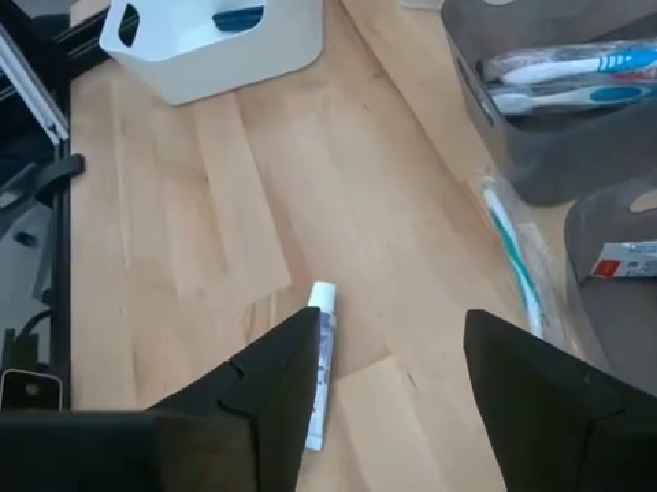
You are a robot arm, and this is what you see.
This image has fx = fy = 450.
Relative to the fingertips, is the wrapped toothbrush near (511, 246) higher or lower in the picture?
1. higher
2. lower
1.
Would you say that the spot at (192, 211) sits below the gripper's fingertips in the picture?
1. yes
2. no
2.
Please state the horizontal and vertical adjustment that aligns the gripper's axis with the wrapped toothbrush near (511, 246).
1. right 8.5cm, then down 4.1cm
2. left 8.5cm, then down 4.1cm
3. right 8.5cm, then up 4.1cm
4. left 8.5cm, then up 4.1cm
1.
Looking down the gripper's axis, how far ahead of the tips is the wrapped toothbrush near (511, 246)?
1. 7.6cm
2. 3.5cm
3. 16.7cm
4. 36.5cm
3.
